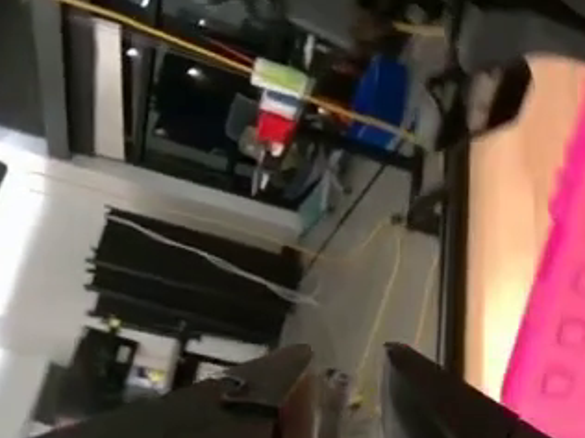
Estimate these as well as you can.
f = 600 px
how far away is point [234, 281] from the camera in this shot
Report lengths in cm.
It's about 471.3cm away.
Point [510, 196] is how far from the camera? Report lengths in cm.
Point [510, 196] sits about 51.7cm away.
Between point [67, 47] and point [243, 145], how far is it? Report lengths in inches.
Best guess: 56.5in.
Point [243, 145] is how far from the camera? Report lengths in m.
That's 4.789m.
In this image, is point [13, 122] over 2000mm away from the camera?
Yes.
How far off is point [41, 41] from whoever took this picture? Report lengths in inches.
I'd estimate 162.1in.
